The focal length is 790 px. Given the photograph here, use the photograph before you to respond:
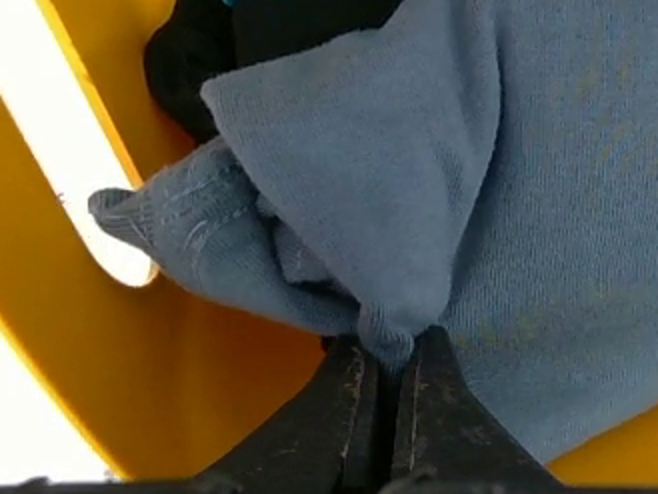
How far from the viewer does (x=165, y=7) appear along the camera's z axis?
200 millimetres

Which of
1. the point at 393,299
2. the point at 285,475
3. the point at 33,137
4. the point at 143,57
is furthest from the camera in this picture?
the point at 33,137

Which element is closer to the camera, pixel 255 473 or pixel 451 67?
pixel 255 473

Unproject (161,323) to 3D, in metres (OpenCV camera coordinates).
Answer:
(-0.034, 0.016, 0.167)

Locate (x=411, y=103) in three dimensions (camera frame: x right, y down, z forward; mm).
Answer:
(13, -23, 127)

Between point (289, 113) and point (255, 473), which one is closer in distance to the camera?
point (255, 473)

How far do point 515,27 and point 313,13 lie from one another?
5.4 centimetres

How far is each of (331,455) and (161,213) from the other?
0.208ft

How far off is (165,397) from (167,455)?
1.2 centimetres

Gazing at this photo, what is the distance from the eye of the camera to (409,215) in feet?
0.412

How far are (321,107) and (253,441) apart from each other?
5.8 cm

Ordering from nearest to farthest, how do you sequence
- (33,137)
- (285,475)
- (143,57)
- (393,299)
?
1. (285,475)
2. (393,299)
3. (143,57)
4. (33,137)

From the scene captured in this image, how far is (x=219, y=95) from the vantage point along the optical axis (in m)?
0.131

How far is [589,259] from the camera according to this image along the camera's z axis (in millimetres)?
136

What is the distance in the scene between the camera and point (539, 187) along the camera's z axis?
13.4 centimetres

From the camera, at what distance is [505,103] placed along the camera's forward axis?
13.3cm

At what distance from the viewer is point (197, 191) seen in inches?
5.22

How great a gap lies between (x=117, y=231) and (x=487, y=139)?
65 millimetres

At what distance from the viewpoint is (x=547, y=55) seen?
0.436 ft

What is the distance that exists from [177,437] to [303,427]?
2.82 inches

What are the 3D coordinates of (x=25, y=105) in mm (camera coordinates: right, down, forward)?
(-80, -38, 220)

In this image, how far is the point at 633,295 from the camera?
5.47 inches

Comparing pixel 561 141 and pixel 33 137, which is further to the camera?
pixel 33 137
